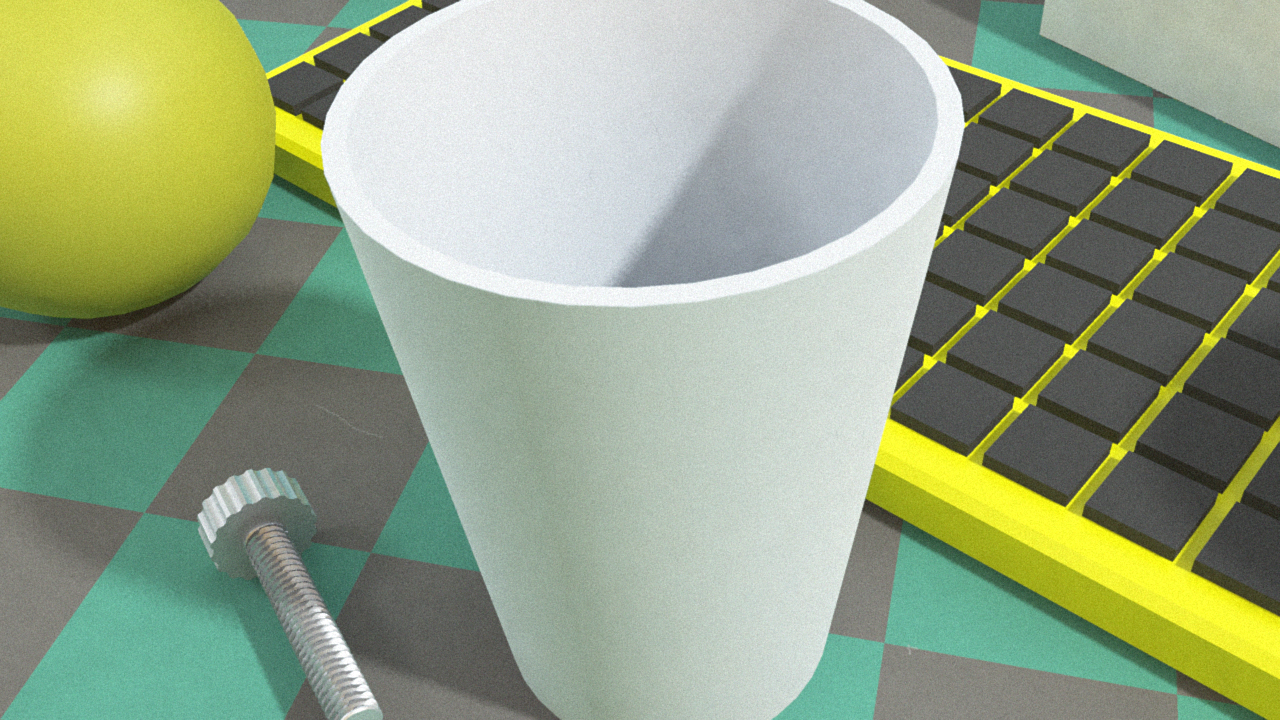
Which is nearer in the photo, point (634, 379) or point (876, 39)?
point (634, 379)

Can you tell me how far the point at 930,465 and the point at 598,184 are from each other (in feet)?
0.256

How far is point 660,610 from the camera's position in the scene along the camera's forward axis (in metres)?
0.183

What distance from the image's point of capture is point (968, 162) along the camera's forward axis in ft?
0.993

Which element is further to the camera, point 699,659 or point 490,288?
point 699,659

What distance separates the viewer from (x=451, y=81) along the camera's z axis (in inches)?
7.52

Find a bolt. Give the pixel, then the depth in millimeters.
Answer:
[268, 548], 233 millimeters

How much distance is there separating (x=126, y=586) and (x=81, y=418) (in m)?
0.050

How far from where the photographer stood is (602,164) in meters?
0.211

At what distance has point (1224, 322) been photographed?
0.862 feet

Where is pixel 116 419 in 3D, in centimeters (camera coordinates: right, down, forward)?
(-10.7, 1.2, 27.8)

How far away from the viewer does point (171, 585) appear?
244mm

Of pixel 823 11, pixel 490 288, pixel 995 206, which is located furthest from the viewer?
pixel 995 206

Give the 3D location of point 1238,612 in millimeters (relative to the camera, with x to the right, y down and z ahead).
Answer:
(93, 39, 212)

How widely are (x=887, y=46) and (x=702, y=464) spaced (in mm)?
63

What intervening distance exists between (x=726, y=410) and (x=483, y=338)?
0.093 feet

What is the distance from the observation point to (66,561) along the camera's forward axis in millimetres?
250

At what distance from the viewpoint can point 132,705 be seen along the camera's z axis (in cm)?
22.5
